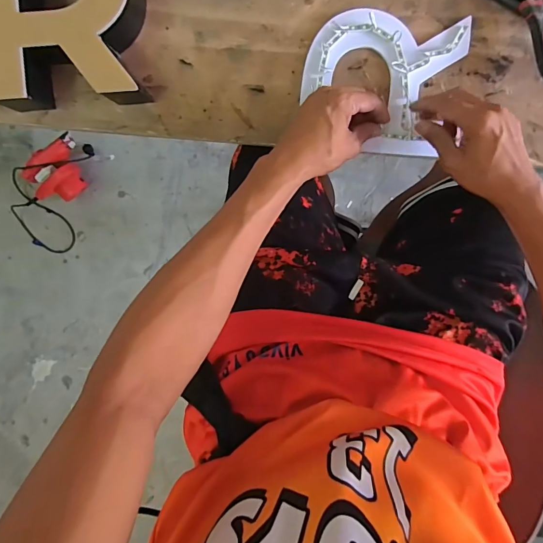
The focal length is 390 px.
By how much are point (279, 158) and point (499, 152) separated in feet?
0.657

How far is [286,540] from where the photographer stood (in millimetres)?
228

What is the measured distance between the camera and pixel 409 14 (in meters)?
0.404

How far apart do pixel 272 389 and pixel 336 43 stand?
37.4 centimetres

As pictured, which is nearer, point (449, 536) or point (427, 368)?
point (449, 536)

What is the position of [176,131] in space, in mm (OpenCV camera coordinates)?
(-111, -165, 438)

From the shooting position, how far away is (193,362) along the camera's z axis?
0.320 metres

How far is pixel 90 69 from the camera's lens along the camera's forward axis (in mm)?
376

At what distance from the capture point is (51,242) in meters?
1.235

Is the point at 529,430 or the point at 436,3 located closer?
the point at 436,3

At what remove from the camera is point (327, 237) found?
477 millimetres

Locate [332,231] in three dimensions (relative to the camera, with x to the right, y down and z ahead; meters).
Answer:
(0.078, -0.052, 0.480)

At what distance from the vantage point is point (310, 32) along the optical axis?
1.355ft

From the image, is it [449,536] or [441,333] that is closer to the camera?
[449,536]

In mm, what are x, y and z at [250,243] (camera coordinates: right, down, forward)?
(-19, -27, 344)

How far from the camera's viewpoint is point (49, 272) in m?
1.251

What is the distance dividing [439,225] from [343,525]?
1.203ft

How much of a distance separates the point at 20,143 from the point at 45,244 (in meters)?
0.327

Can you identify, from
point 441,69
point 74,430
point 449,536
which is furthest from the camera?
point 441,69

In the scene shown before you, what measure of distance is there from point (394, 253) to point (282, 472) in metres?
0.318

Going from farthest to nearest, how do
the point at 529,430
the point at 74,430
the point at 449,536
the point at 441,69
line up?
the point at 529,430 > the point at 441,69 > the point at 449,536 > the point at 74,430

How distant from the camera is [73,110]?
435mm

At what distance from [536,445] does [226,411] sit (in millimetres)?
387
